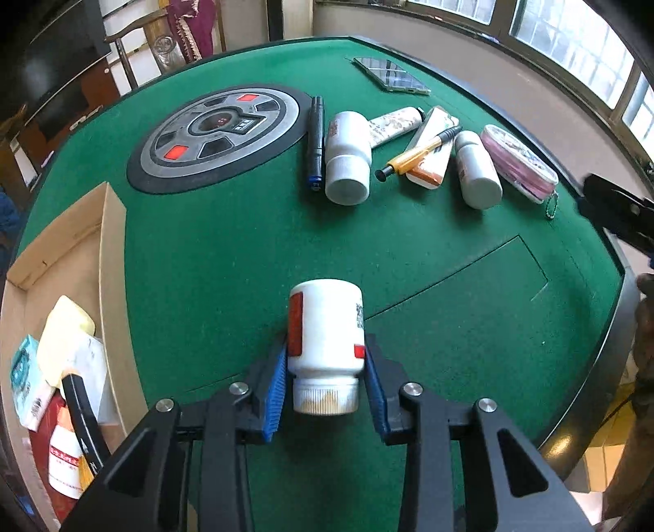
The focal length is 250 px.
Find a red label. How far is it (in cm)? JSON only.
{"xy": [296, 325], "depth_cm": 10.4}
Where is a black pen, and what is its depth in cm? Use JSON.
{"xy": [315, 143], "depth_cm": 18.6}
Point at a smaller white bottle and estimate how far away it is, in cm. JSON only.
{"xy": [475, 174], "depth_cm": 15.2}
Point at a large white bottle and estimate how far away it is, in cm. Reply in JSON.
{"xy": [347, 157], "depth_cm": 15.1}
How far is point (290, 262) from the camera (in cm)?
15.0
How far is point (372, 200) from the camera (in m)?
0.17
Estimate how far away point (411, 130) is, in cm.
21.7
